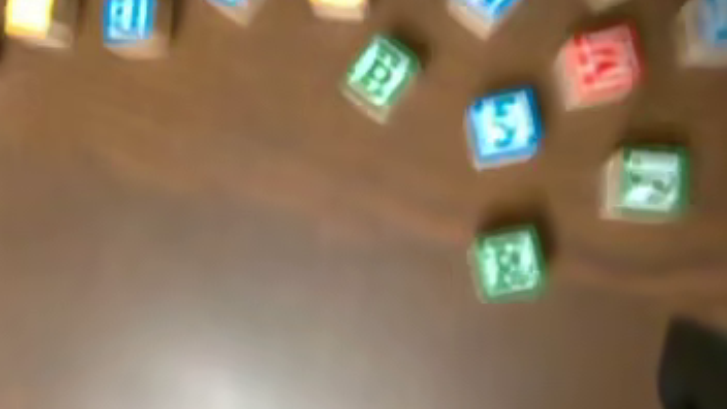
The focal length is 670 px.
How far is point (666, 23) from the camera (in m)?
0.359
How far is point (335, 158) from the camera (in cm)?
38.7
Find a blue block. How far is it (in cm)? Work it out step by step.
Position in the image: (500, 114)
Opposite edges: (497, 92), (511, 161)
Apparent size = √((511 - 497)² + (161 - 92)²) = 70 px
Real size ≈ 3.6 cm
Depth = focal length · real size / apparent size = 670 · 3.6 / 70 = 34.5 cm
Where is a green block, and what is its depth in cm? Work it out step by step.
Position in the image: (504, 250)
Opposite edges: (473, 270), (545, 260)
Apparent size = √((545 - 473)² + (270 - 260)²) = 73 px
Real size ≈ 3.5 cm
Depth = focal length · real size / apparent size = 670 · 3.5 / 73 = 32.1 cm
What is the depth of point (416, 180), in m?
0.376
